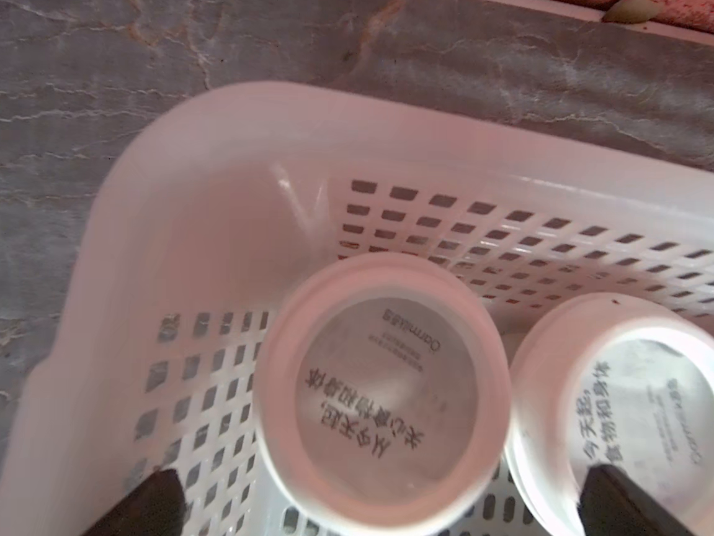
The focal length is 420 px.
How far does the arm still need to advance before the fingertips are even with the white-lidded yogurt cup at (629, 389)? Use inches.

Approx. 1.2 in.

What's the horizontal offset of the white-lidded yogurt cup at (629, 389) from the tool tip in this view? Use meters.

Right by 0.072 m.

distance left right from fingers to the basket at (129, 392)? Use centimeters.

Left by 5.4 cm.

